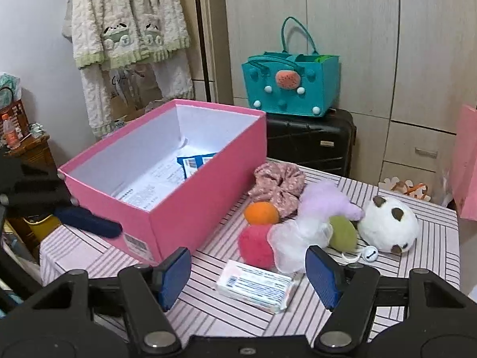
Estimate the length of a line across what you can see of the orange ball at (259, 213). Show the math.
Real size ≈ 4.9 cm
Edge pixels: (243, 214), (278, 212)
Apparent size = sqrt((278 - 243)^2 + (214 - 212)^2) = 35 px
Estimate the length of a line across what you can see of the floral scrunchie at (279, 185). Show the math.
Real size ≈ 7.5 cm
Edge pixels: (254, 179), (300, 195)
Apparent size = sqrt((300 - 254)^2 + (195 - 179)^2) = 49 px
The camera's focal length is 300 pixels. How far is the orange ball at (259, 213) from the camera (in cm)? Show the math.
Depth = focal length * real size / apparent size = 300 * 4.9 / 35 = 42.0 cm
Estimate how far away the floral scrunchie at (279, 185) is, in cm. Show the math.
Depth = focal length * real size / apparent size = 300 * 7.5 / 49 = 45.9 cm
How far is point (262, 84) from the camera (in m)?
1.02
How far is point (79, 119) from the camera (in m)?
1.64
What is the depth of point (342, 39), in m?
0.97
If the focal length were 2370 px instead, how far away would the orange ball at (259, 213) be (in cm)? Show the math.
Depth = focal length * real size / apparent size = 2370 * 4.9 / 35 = 331.8 cm
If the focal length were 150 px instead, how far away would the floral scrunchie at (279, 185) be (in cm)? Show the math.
Depth = focal length * real size / apparent size = 150 * 7.5 / 49 = 23.0 cm
